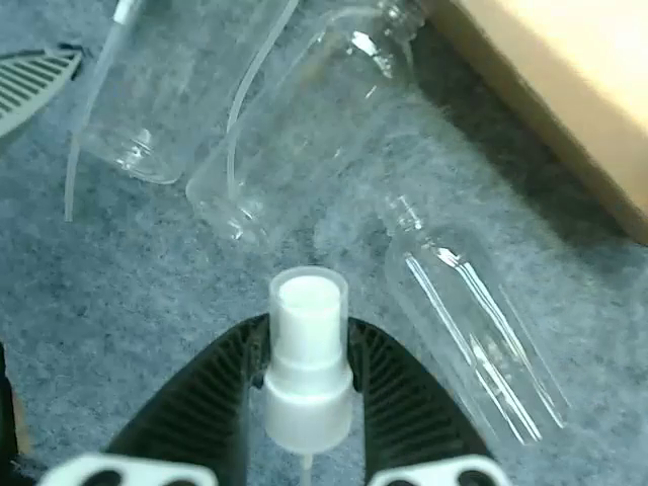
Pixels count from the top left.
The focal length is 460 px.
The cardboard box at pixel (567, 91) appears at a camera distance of 0.191 m.
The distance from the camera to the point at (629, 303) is 0.210 m.
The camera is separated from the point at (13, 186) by 0.203 m.
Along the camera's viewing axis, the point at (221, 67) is 0.192 m out.
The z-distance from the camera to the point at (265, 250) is 0.207 m.
